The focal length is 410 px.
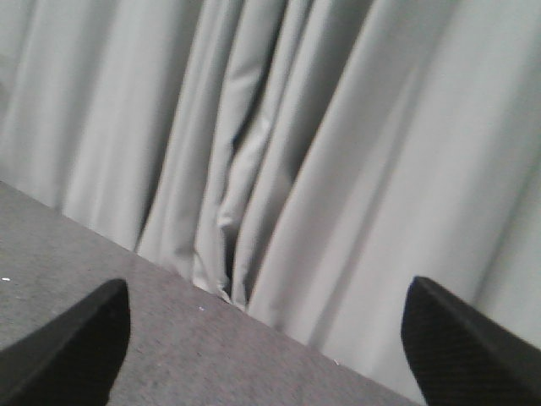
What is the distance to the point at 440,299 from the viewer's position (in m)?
0.10

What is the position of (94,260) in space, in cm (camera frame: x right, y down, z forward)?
(-28.8, 10.6, 66.9)

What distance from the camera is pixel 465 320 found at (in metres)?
0.09

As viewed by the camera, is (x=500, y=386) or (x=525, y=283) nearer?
(x=500, y=386)

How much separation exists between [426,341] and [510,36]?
489 millimetres

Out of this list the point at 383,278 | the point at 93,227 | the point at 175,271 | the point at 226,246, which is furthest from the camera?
the point at 93,227

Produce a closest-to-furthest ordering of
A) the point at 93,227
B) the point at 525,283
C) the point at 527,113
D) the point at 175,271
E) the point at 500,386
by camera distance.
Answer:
the point at 500,386, the point at 527,113, the point at 525,283, the point at 175,271, the point at 93,227

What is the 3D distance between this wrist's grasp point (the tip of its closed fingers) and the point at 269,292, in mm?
524

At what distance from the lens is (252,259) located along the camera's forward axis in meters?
0.63

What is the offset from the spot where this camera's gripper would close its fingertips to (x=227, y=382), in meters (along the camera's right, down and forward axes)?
(-0.056, 0.196, 0.386)

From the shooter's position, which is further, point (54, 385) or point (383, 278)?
point (383, 278)

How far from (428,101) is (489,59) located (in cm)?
8.2

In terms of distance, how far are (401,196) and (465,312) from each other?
0.49 meters

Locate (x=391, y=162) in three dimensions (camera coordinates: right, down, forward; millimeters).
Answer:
(163, -43, 572)

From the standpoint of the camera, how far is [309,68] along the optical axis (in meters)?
0.54

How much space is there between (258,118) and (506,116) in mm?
311

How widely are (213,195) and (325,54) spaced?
0.26 meters

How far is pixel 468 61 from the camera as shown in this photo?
1.668 feet

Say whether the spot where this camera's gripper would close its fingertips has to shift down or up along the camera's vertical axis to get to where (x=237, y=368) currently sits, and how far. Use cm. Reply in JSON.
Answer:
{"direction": "down", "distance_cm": 19.1}

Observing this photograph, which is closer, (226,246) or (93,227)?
(226,246)

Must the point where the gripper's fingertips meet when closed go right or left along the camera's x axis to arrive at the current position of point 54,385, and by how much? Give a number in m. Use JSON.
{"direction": "left", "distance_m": 0.040}

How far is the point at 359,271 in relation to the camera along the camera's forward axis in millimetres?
606

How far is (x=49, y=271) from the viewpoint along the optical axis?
1.996ft

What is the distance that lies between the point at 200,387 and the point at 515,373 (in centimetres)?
47.4

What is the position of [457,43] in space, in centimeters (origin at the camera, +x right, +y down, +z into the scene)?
(22.7, -18.6, 51.5)

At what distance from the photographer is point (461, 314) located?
9.2 centimetres

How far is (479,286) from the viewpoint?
52.8 centimetres
